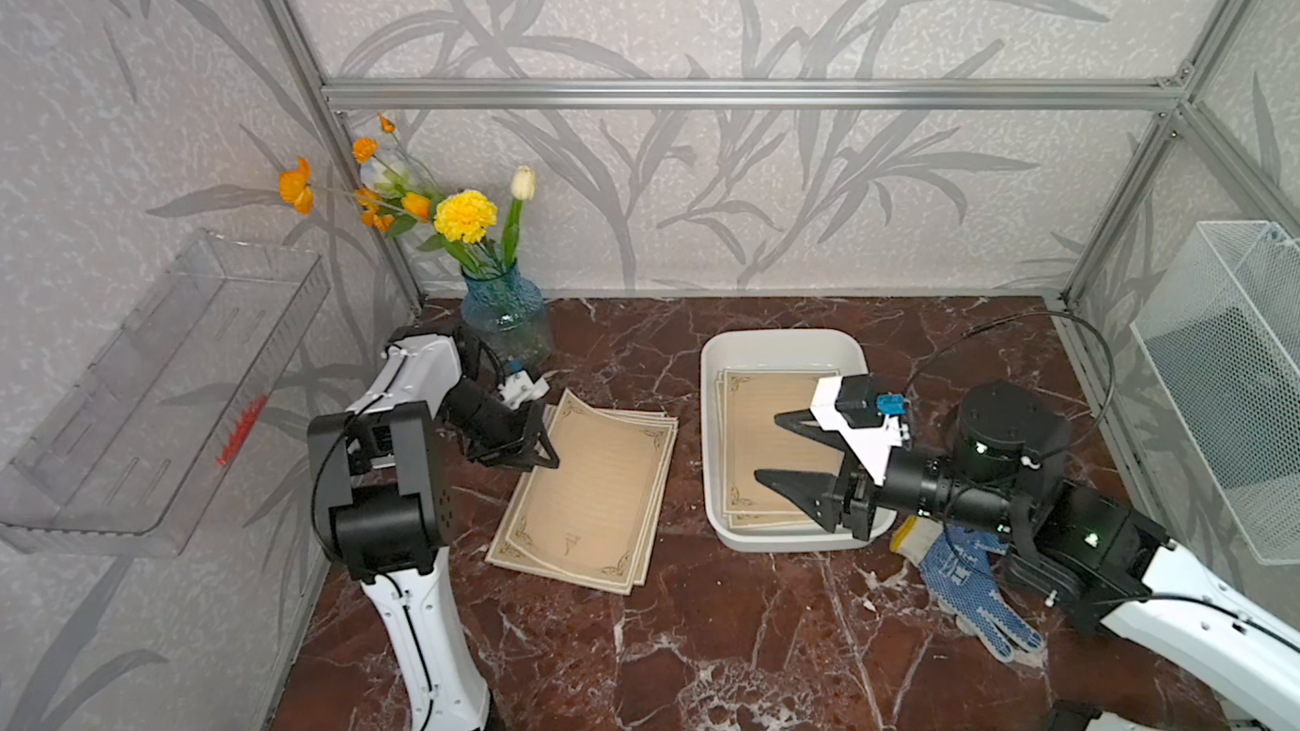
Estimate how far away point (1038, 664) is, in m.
0.841
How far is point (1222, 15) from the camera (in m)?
0.873
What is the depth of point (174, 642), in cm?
73.3
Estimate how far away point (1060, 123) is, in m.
1.024
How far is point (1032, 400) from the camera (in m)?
0.481
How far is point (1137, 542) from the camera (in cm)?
47.7
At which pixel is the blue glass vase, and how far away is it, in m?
(499, 294), 1.040 m
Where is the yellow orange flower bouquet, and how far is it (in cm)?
(391, 187), 101.5 cm
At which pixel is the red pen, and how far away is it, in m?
(245, 420), 0.674 m
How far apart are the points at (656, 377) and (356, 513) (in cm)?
59.9
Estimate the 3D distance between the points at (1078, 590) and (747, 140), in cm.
78.2
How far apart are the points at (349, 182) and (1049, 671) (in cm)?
116.8
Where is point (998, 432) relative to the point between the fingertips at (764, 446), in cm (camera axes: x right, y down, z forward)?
14.8, -2.8, -13.6
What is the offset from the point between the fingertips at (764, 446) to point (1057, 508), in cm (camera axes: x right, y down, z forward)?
21.0, 3.4, -9.0
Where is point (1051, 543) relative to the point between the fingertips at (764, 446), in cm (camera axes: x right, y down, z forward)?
19.1, 5.1, -12.0
